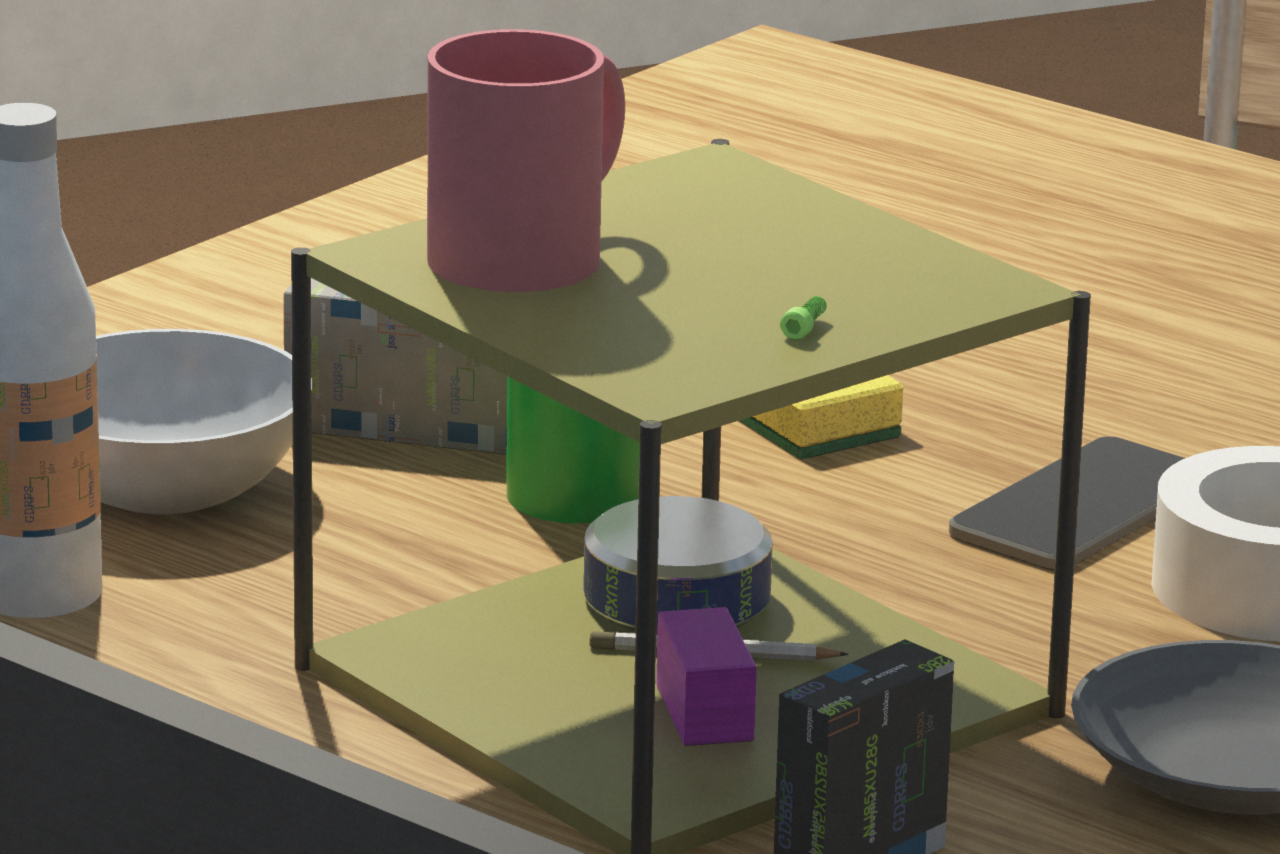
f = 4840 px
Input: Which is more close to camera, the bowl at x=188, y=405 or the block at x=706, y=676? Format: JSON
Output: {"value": "block"}
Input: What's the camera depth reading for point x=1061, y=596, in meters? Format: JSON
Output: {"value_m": 2.10}
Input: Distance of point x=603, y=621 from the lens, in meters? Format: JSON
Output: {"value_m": 2.18}
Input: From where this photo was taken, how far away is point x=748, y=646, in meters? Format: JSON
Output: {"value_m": 2.14}
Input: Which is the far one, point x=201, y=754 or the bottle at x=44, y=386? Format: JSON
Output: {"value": "bottle at x=44, y=386"}
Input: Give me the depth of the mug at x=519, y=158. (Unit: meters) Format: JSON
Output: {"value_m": 2.01}
